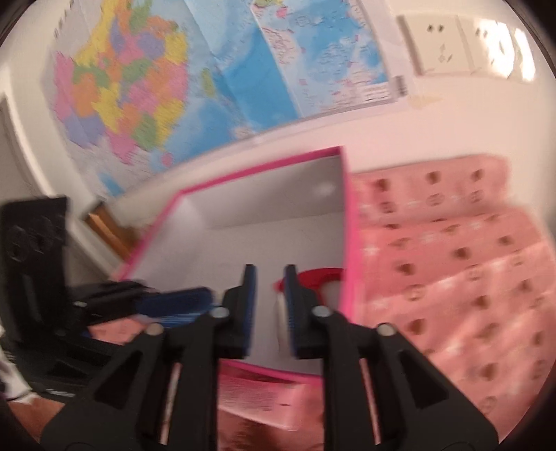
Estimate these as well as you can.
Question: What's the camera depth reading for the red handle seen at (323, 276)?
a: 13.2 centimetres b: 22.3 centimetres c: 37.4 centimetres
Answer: b: 22.3 centimetres

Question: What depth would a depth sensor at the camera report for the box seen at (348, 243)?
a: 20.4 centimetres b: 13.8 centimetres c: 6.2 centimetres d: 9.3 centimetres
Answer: b: 13.8 centimetres

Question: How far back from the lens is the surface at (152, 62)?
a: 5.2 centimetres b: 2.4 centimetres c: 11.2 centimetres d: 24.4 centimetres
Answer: d: 24.4 centimetres

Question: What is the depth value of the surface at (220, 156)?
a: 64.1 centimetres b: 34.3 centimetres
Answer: b: 34.3 centimetres

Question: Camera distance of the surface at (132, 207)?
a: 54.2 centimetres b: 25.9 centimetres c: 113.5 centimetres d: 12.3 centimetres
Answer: a: 54.2 centimetres

